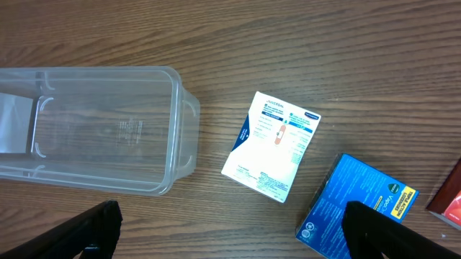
how far in front of the tool tip is the blue box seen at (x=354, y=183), along the approach
I need it in m. A rough figure will do. Approximately 0.14 meters
Could you work out how far sideways the hand must move to line up with the container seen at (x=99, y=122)? I need it in m. A rough figure will do. 0.21 meters left
Please estimate how far the container lies ahead of the gripper tips along its pointing axis. I need it in m. A rough figure will do. Approximately 0.27 meters
Is the blue box sitting left or right of the fingertips? Right
